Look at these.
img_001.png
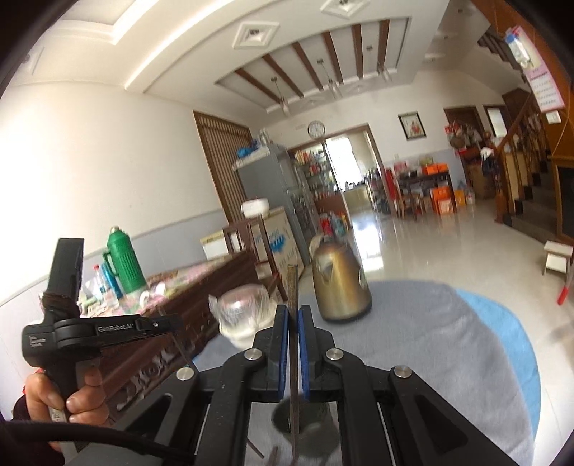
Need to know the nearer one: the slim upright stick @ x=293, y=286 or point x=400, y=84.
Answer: The slim upright stick @ x=293, y=286 sits closer.
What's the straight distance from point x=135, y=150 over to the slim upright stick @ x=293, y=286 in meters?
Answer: It comes to 2.16 m.
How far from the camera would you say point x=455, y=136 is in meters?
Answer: The camera is 3.08 m from point x=455, y=136.
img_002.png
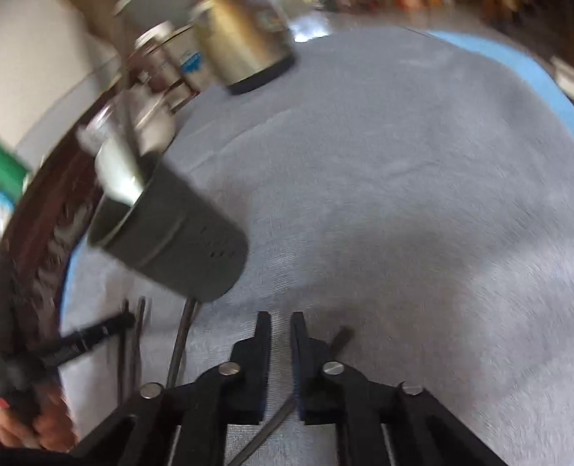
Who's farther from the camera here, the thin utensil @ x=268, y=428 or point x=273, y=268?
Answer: My answer is point x=273, y=268.
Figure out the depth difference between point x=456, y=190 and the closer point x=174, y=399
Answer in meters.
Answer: By about 0.07 m.
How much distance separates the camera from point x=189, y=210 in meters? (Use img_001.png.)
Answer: Approximately 2.06 m.
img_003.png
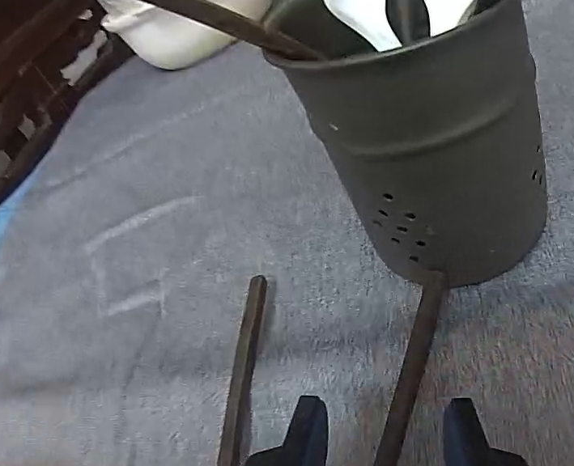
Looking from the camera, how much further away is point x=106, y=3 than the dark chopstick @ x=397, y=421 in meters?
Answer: Something like 0.28 m.
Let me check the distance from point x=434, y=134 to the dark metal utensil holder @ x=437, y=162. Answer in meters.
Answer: 0.01 m or so.
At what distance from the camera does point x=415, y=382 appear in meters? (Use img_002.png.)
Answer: Somewhere near 0.09 m.
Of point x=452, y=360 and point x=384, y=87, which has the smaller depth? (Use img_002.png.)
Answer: It looks like point x=452, y=360 is nearer.
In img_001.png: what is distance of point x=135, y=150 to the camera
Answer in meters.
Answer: It's 1.47 m away.
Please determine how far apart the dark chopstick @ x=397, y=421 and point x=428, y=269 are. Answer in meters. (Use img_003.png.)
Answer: Looks like 0.06 m.
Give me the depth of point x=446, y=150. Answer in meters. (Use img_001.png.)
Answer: About 3.31 m from the camera.
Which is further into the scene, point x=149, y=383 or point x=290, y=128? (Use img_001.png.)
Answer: Point x=290, y=128 is further.
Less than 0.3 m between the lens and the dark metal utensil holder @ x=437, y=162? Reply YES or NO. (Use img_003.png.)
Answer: YES
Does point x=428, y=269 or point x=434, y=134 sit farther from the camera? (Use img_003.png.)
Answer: Farther: point x=428, y=269
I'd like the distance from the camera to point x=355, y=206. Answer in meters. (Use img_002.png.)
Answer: I'd say 0.16 m.
